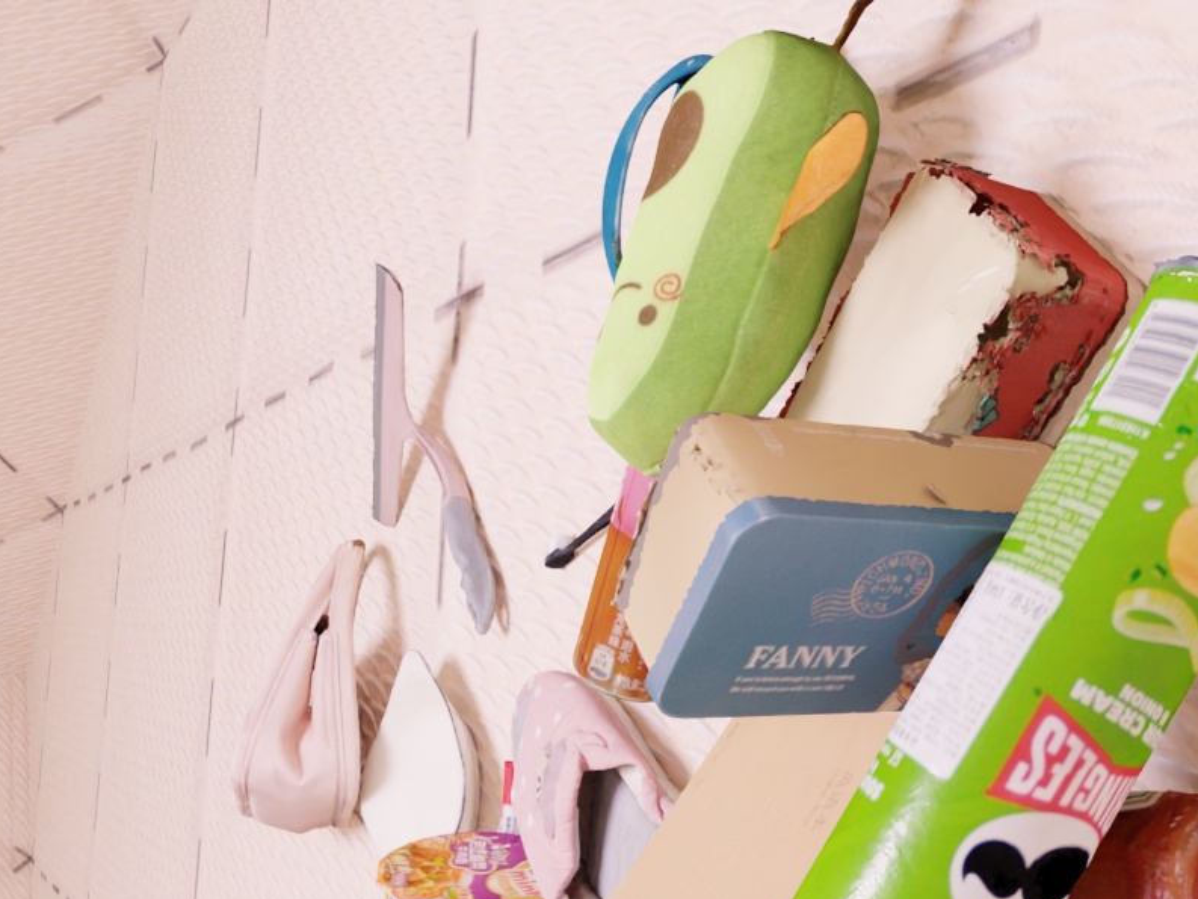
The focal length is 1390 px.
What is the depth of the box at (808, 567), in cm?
46.4
